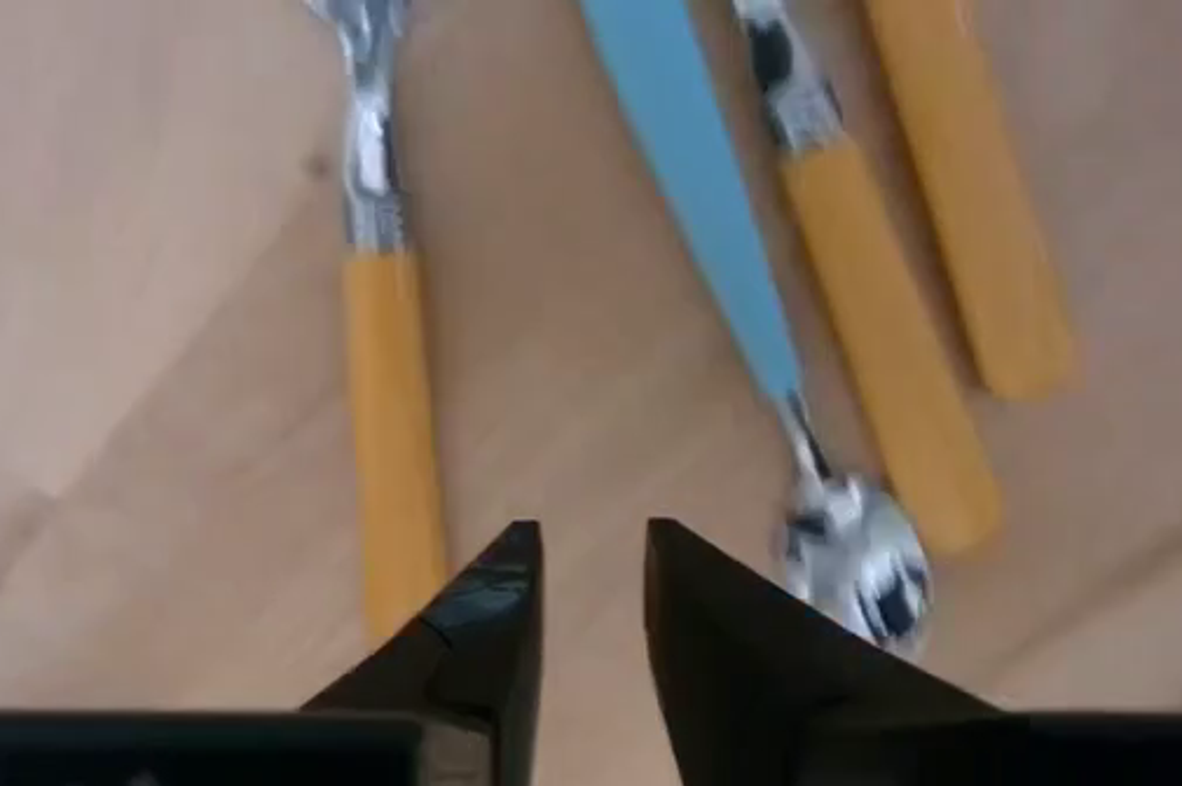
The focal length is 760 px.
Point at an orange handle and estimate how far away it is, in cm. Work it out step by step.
Position in the image: (389, 398)
Edge pixels: (356, 449), (431, 443)
Span in pixels = sqrt((431 - 356)**2 + (449 - 443)**2) = 75 px
Physical span ~ 1.5 cm
Distance = focal length * physical span / span in pixels = 760 * 1.5 / 75 = 15.2 cm
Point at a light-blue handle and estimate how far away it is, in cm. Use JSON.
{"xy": [701, 150], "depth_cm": 12.7}
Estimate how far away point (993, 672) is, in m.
0.18
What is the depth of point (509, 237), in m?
0.14
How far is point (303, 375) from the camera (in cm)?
14.9
